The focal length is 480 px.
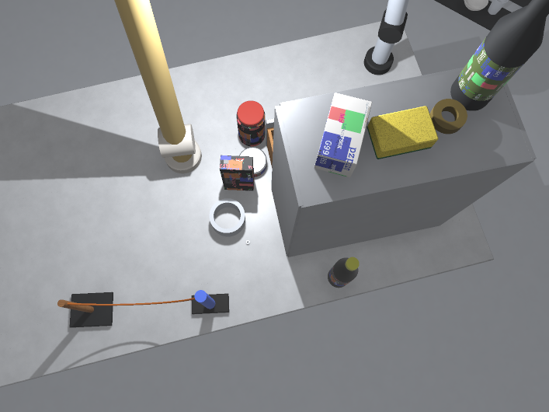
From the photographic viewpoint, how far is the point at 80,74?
2.567 meters

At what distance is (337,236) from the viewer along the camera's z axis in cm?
122.9

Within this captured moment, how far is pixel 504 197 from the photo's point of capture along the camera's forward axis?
2422 mm

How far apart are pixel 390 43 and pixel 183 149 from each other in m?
0.667

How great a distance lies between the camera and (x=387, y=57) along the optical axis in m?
1.484

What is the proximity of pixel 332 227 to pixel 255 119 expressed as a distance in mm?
404

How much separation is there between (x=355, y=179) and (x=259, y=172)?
1.799ft

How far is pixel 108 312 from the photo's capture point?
1.303 m

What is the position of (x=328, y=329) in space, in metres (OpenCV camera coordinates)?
(0.244, 0.563, 2.227)

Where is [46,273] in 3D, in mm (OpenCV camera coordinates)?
(-640, 189, 1344)

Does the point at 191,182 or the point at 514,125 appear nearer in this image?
the point at 514,125

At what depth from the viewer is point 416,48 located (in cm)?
264.8

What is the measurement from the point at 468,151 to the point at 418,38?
1970 millimetres

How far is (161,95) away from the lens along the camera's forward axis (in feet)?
3.678

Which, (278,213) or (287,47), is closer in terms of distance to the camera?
(278,213)

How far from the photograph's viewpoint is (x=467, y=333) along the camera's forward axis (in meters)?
2.235

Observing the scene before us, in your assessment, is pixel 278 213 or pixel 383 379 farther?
pixel 383 379
